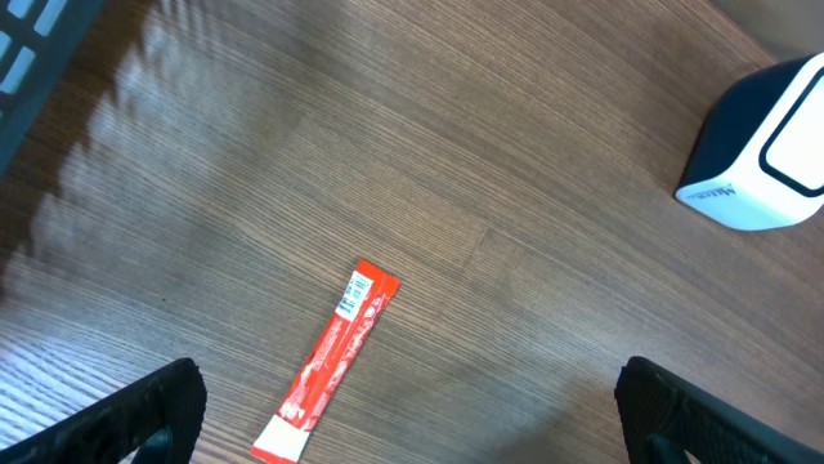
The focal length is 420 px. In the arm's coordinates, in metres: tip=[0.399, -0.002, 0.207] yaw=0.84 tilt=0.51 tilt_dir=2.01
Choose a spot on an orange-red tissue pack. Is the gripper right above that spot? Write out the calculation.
Orange-red tissue pack: pixel (374, 285)
Where the gripper would land: (347, 281)
Offset right in the picture ≈ 0.020 m
Offset up in the picture ≈ -0.003 m
Picture right, in the arm's axes = (cos(yaw), sin(yaw)) = (cos(0.84), sin(0.84)) = (0.667, 0.745)
Picture up, in the arm's axes = (-sin(yaw), cos(yaw)) = (-0.745, 0.667)
Move = offset right * picture right + offset up * picture up = 0.020 * (0.667, 0.745) + (-0.003) * (-0.745, 0.667) = (0.016, 0.013) m
New position = tip + move = (0.399, -0.002) + (0.016, 0.013) = (0.415, 0.011) m
Distance to move = sqrt(0.016^2 + 0.013^2) = 0.021 m
Lined up (within 0.02 m)? 0.021 >= 0.02, so no
